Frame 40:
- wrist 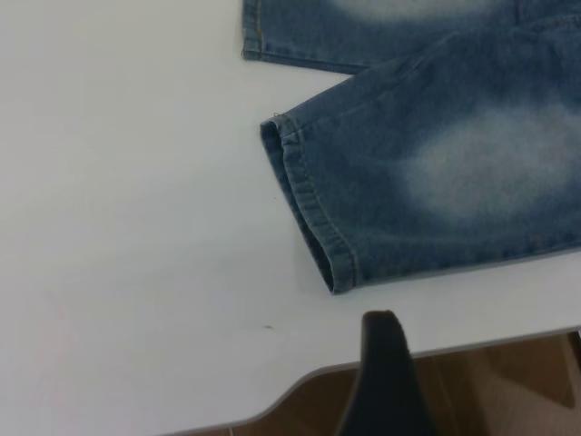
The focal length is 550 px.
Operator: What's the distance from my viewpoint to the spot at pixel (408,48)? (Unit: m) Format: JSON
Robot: {"estimate_m": 0.484}
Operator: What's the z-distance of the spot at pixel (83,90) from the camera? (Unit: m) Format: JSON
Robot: {"estimate_m": 0.510}
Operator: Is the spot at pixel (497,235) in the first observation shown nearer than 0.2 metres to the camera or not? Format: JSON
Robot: {"estimate": false}
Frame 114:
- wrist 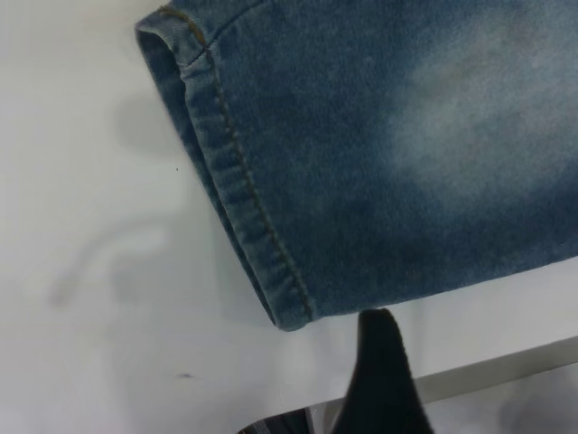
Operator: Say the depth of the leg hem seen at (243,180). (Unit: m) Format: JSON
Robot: {"estimate_m": 0.247}
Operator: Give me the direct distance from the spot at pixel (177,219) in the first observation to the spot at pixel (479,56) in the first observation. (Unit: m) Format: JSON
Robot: {"estimate_m": 0.278}
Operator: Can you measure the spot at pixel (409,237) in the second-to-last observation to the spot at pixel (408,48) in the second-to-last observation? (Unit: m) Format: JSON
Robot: {"estimate_m": 0.182}
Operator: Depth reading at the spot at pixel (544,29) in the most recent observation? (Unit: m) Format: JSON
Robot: {"estimate_m": 0.253}
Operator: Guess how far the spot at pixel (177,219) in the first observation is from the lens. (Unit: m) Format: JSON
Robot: {"estimate_m": 0.439}
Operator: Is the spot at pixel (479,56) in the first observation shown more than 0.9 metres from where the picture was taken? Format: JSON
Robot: {"estimate": false}
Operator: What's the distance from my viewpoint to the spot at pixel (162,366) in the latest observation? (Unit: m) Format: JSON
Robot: {"estimate_m": 0.273}
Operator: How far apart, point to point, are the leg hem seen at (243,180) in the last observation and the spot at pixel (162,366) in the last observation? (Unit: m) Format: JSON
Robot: {"estimate_m": 0.102}
